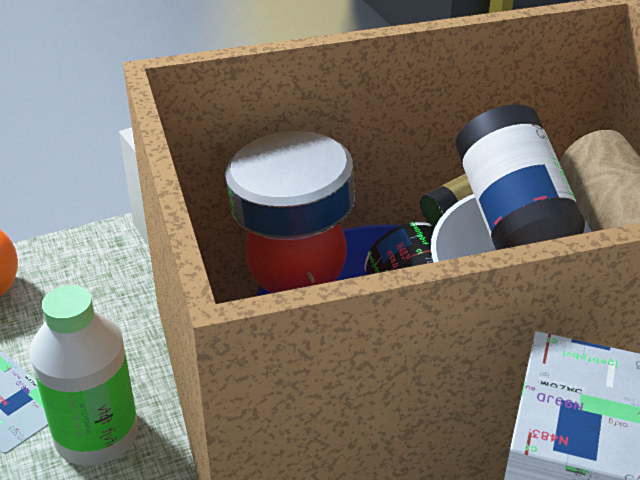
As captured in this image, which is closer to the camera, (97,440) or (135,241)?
(97,440)

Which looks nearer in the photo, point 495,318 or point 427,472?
point 495,318

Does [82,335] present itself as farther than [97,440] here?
No

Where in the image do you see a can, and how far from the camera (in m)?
[291,185], 0.613 m

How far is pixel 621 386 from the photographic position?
453mm

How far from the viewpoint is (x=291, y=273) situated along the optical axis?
0.645 meters

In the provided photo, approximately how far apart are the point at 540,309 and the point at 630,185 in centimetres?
11.6

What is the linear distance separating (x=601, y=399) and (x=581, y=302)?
7.3 centimetres

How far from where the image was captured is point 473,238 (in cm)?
63.8

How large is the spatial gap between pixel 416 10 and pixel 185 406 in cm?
200.1

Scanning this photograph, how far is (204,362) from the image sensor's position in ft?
1.493

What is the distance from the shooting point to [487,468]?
1.899 feet

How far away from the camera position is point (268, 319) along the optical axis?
450mm

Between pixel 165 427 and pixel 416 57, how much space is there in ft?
1.038

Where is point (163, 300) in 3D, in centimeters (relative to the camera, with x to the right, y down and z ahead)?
(-10.8, 4.2, 66.3)

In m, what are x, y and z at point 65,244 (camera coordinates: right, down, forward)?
(-0.221, 0.004, 0.832)

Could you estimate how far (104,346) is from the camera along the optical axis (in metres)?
0.604

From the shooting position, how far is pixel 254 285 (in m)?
0.770
